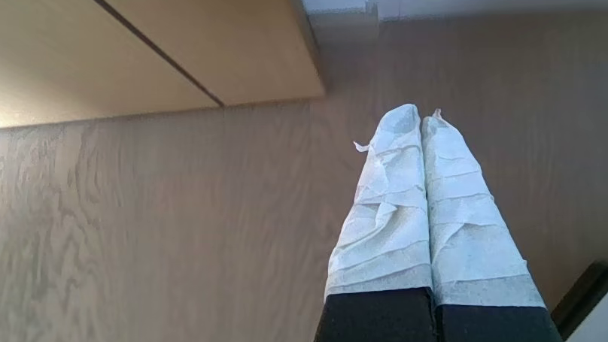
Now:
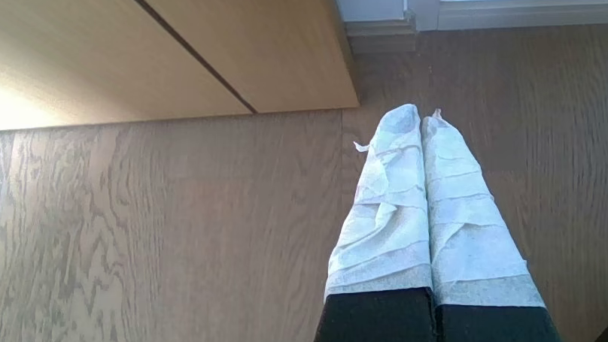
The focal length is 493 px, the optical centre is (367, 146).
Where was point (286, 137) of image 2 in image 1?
[255, 129]
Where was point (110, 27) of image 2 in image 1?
[71, 27]
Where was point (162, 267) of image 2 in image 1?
[136, 263]
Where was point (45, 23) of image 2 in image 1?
[4, 26]
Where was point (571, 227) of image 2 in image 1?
[533, 204]
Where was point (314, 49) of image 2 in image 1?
[278, 43]
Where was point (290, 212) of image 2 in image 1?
[262, 202]
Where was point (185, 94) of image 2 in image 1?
[151, 90]
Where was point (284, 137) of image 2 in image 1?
[253, 128]
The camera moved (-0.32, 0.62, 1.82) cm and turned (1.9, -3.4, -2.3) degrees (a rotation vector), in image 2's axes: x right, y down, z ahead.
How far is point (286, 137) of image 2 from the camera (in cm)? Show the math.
Match in image 1: (255, 129)
Lens distortion: small
With the camera's turn undone = (255, 129) rotated by (-1.9, 3.4, 2.3) degrees = (286, 142)
Disparity in y = 142 - 137 = 5 px, too small to triangulate
Depth ≈ 75.8 cm
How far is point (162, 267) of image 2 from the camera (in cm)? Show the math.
Match in image 1: (136, 263)
Lens distortion: small
With the camera's turn undone = (136, 263) rotated by (-1.9, 3.4, 2.3) degrees = (164, 268)
Disparity in x = 164 - 162 = 2 px, too small to triangulate
Depth ≈ 71.8 cm
